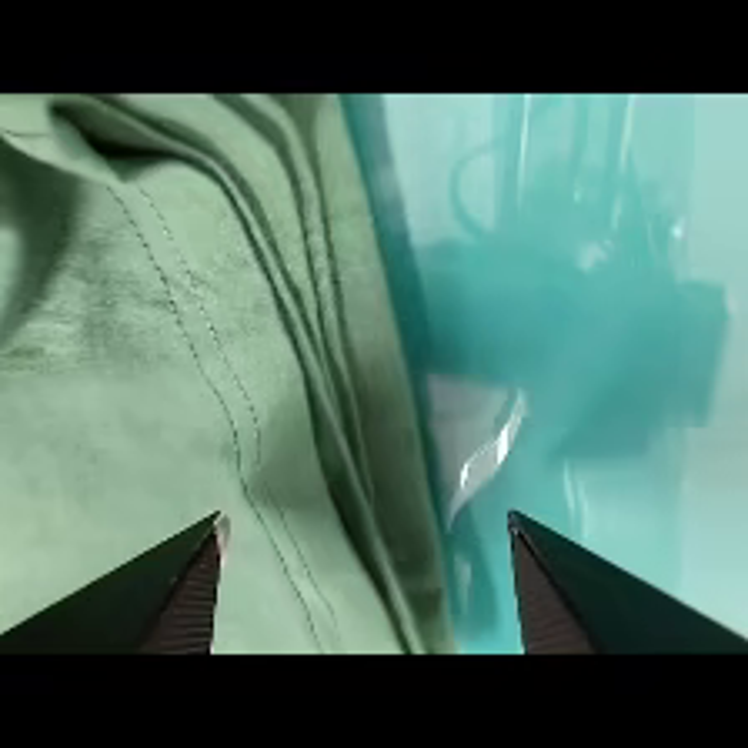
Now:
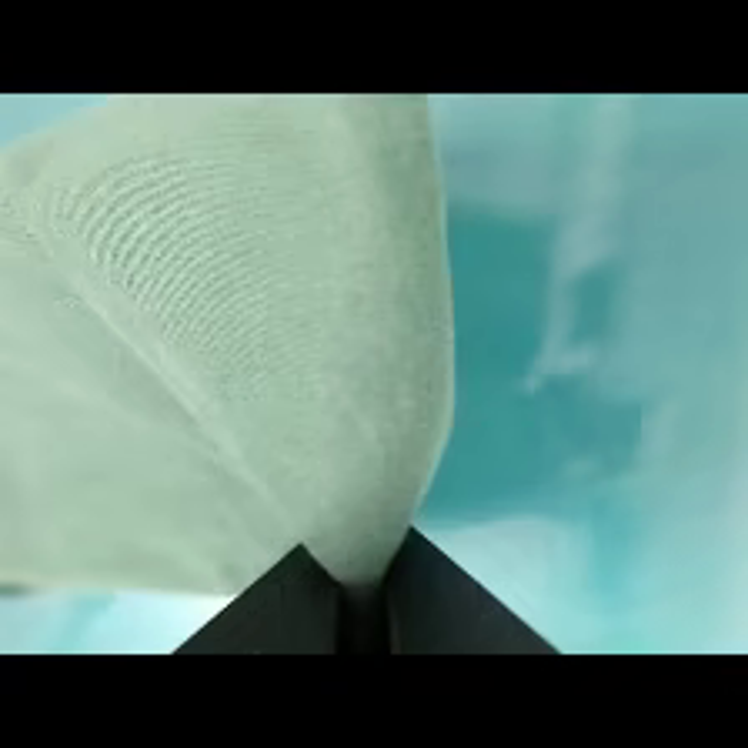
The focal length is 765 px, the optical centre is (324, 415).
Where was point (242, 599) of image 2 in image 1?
on the gripper
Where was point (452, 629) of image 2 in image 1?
on the gripper
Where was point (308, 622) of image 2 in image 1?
on the gripper
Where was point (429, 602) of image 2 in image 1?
on the gripper
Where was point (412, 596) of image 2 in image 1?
on the gripper
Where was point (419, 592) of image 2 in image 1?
on the gripper
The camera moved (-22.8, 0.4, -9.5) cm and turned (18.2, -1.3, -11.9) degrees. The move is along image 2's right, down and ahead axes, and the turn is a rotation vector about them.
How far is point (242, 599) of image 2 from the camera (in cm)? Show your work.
In image 1: it moves with the camera, so can't triangulate
Depth ≈ 12.2 cm
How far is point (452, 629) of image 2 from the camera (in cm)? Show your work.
In image 1: it moves with the camera, so can't triangulate
Depth ≈ 11.0 cm
